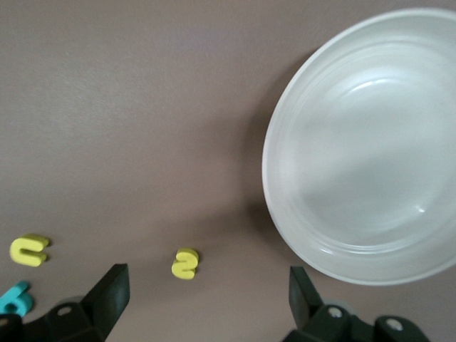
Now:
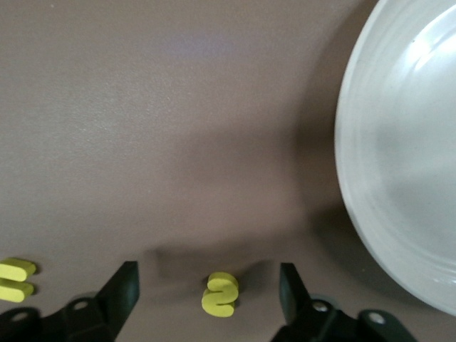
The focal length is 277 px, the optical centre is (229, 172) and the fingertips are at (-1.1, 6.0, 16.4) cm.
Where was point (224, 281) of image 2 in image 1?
[188, 254]
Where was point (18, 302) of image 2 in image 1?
[35, 267]
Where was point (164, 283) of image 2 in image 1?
[146, 253]
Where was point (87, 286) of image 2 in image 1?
[88, 256]
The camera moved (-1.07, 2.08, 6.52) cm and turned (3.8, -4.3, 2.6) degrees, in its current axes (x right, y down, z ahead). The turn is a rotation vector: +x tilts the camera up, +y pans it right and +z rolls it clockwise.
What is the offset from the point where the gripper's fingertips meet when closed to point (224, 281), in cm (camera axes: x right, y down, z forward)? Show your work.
In image 1: (188, 254)
Lens distortion: small, but the parallax is too slight for a reliable depth
Depth by eye ≈ 16.1 cm
Right of the camera = (x - centre x) * depth / focal length = (224 - 229) * 16.1 / 277 = -0.3 cm
Down from the camera = (y - centre y) * depth / focal length = (281 - 172) * 16.1 / 277 = 6.3 cm
Offset = (right, down, depth) - fingertips = (-0.3, 6.3, 16.1) - (-1.1, 6.0, 16.4) = (0.8, 0.3, -0.3) cm
Would the fingertips close on that exact spot? yes
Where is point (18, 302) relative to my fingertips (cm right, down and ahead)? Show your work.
In image 1: (35, 267)
Lens distortion: small
Without the rotation = (35, 267) rotated by (-3.8, 4.3, -2.6) degrees = (65, 291)
Parallax in x = 65 - 18 = 47 px
Pixels from centre = 65 - 229 = -164 px
Depth = (focal length * move right - pixels from centre * move ahead) / parallax = (277 * (-1.07) - (-164) * 6.52) / 47 = (-296.39 - (-1069.28)) / 47 = 772.89 / 47 = 16.4 cm
Right of the camera ≈ -12.7 cm
Down from the camera ≈ 7.9 cm
Offset = (right, down, depth) - fingertips = (-12.7, 7.9, 16.4) - (-1.1, 6.0, 16.4) = (-11.6, 1.9, 0.0) cm
Would the fingertips close on that exact spot? no
